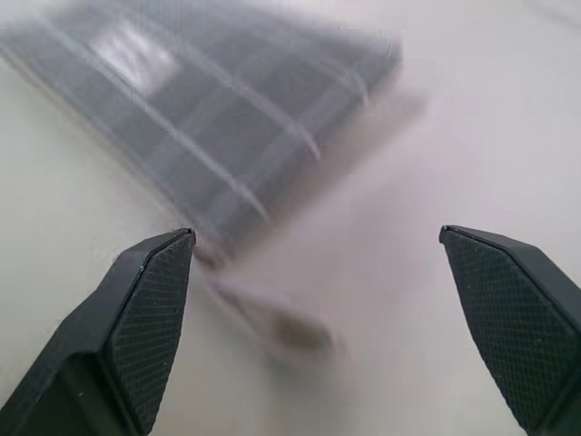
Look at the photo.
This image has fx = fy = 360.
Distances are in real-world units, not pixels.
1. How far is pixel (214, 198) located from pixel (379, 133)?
Estimated: 8.9 cm.
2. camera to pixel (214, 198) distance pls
Pixel (214, 198) sits about 16.2 cm away.
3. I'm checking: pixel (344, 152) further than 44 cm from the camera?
no
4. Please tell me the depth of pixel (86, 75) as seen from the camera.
Depth: 21.6 cm.
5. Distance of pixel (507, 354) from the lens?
Depth: 7.2 cm.
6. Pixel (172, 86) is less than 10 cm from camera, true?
no
